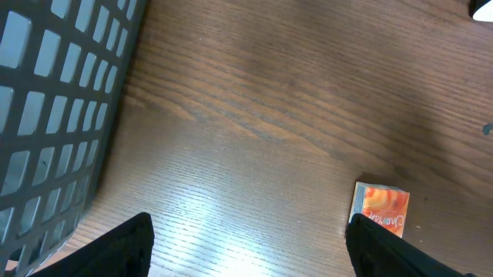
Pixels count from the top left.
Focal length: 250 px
What's the approach-axis offset to the pinched orange packet from the fingertips, in inches? ~5.5 in.
how far sideways is the pinched orange packet from the tool tip
Use inches. Right by 5.6 in.
